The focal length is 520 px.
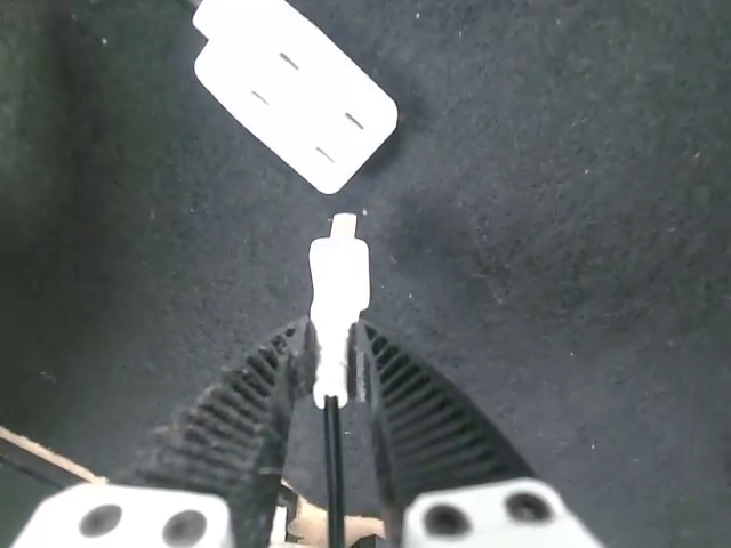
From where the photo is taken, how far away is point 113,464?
209 mm

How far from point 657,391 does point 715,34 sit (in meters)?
0.118

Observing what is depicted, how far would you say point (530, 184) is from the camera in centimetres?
15.7

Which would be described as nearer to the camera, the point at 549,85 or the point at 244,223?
the point at 549,85

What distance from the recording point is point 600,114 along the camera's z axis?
14.8cm

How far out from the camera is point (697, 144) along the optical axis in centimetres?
15.1

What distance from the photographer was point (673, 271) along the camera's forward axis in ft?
0.548

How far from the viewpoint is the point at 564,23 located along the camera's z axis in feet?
0.457

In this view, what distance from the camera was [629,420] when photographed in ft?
0.630

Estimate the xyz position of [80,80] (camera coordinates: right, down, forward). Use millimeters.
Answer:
(-80, -54, 149)

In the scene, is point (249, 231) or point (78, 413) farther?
point (78, 413)

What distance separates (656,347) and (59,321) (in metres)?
0.207

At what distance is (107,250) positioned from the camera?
171 millimetres

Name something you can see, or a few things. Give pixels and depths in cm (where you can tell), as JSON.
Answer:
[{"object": "plug", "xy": [339, 281]}, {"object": "socket", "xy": [291, 93], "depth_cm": 13.2}]

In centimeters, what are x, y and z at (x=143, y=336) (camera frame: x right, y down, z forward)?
(-7.6, 2.4, 18.4)

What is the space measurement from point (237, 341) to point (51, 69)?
0.330ft

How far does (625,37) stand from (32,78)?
16.6cm

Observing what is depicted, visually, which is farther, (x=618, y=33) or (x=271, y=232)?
(x=271, y=232)
